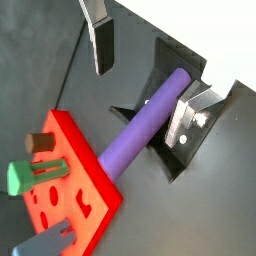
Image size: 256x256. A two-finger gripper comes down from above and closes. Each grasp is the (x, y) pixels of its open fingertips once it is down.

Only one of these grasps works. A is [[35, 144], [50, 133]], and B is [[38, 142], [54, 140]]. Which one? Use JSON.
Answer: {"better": "A", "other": "blocked"}

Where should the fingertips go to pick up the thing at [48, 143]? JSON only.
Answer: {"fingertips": [[42, 126], [43, 157]]}

